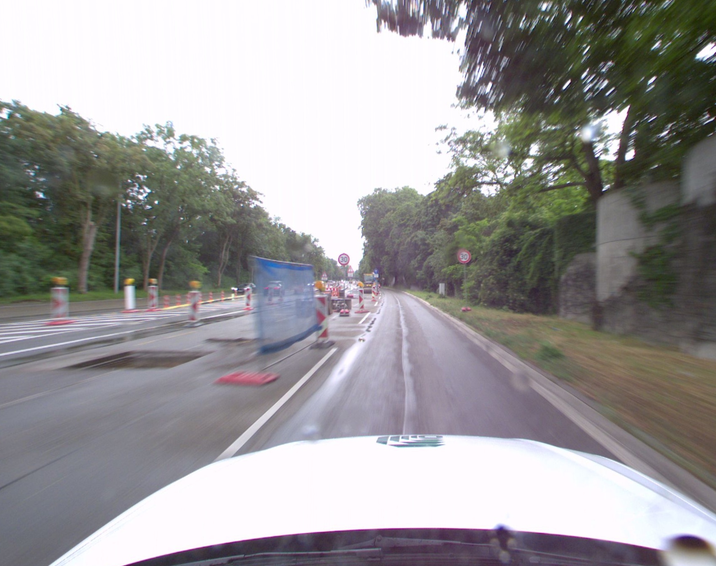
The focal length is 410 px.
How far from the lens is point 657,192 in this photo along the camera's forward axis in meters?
9.93

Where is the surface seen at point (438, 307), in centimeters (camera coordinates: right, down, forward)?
(448, 134, 2185)

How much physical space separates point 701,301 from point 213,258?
62.2m

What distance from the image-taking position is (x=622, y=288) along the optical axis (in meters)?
10.9

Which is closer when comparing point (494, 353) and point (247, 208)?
point (494, 353)

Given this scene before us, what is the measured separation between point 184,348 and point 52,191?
36.1 metres

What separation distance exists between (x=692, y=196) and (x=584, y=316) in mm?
8210

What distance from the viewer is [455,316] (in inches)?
639

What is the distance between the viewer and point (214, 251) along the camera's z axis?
61.1 m

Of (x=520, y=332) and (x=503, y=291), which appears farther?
(x=503, y=291)

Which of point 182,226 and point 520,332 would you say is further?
point 182,226

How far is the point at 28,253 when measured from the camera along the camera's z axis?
99.2 ft

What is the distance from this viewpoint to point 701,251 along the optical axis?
7042 millimetres

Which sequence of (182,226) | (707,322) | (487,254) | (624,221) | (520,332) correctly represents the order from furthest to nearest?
(182,226) > (487,254) > (624,221) > (520,332) > (707,322)

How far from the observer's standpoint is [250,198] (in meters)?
57.2

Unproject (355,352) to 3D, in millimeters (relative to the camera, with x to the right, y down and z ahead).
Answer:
(-7, 1625, 9726)

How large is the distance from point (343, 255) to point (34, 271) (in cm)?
2457

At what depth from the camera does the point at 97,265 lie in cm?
3749

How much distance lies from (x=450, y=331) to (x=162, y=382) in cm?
837

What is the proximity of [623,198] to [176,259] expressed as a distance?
44771 mm

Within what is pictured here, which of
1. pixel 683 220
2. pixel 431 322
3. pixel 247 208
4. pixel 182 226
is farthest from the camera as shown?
pixel 247 208

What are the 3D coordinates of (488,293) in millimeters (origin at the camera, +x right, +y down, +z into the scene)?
(7334, 582, 21920)

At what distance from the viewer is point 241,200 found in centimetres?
5610
